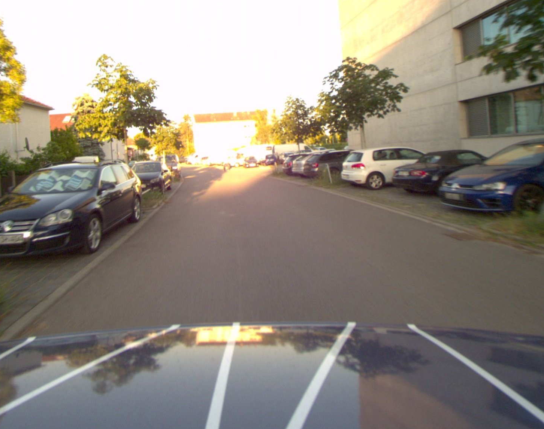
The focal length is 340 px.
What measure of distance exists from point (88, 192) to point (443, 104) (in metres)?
17.1

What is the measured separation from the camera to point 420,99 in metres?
19.0

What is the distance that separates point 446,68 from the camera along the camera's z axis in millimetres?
16770

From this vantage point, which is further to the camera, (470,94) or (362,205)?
(470,94)

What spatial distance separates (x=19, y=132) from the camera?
749 inches

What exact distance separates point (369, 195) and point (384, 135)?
12792mm

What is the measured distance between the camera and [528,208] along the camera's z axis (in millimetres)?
6806

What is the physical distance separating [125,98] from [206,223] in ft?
16.3

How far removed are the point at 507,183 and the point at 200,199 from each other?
9.27 m

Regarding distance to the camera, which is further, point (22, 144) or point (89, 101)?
point (89, 101)

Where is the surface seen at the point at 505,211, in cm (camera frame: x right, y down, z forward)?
(418, -12, 677)

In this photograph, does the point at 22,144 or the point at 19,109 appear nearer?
the point at 19,109

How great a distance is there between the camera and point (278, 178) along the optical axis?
71.5 feet

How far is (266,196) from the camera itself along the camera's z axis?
43.3ft

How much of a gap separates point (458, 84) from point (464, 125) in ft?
6.37

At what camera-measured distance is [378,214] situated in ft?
29.7

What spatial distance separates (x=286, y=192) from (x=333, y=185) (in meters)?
1.96

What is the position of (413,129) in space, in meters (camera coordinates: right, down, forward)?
(8.09, -5.01, 20.26)

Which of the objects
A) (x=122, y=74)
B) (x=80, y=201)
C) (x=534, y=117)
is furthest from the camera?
(x=534, y=117)

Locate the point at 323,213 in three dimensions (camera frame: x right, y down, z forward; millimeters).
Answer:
(1307, -83, 9385)

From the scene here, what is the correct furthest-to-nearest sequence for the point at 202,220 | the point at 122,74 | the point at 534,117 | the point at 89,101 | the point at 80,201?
1. the point at 534,117
2. the point at 89,101
3. the point at 122,74
4. the point at 202,220
5. the point at 80,201

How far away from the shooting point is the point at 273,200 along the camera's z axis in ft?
39.5

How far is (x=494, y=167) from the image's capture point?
800cm
